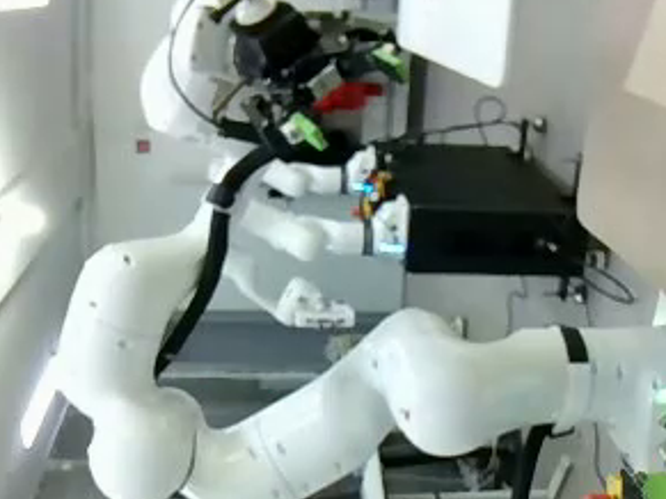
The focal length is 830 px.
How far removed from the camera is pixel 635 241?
84.4 centimetres

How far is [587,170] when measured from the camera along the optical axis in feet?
3.203

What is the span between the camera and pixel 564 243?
265.2 cm

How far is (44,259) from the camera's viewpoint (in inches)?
158.11

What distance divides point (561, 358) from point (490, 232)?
1.771 meters

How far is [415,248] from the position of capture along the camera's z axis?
2.572 meters

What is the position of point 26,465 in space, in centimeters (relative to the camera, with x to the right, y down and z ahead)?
(-143.6, 98.8, 363.5)

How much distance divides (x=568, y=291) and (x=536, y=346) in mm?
2174

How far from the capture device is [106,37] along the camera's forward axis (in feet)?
15.519

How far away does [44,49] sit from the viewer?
3.844 metres

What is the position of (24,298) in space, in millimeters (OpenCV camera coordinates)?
(-1451, 216, 3749)

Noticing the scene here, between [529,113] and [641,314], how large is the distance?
4.068 ft

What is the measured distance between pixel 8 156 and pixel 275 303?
5.100ft

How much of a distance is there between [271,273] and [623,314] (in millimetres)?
1149

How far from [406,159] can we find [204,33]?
2.235m

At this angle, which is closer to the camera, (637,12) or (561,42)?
(637,12)

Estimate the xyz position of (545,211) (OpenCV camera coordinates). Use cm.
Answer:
(67.9, -12.6, 262.2)

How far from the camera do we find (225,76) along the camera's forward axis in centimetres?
79.6

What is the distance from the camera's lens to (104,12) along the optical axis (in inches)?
184.43
